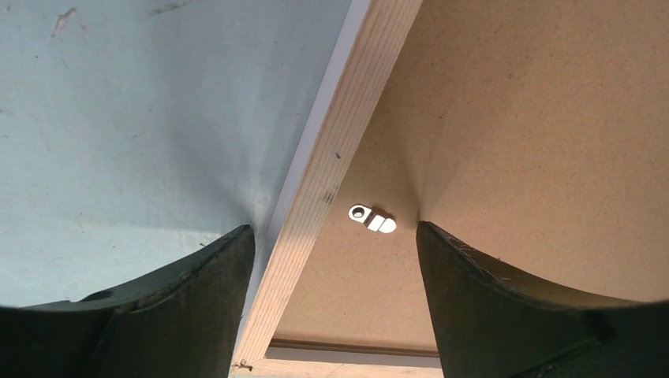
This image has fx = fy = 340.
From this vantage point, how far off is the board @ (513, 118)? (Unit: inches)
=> 5.9 in
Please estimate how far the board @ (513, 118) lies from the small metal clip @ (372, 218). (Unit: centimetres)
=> 7.8 cm
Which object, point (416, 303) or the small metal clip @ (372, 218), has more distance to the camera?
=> Point (416, 303)
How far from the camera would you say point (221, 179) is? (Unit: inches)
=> 5.5 in
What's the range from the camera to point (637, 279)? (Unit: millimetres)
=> 231 mm
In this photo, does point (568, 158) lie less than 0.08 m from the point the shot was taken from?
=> No
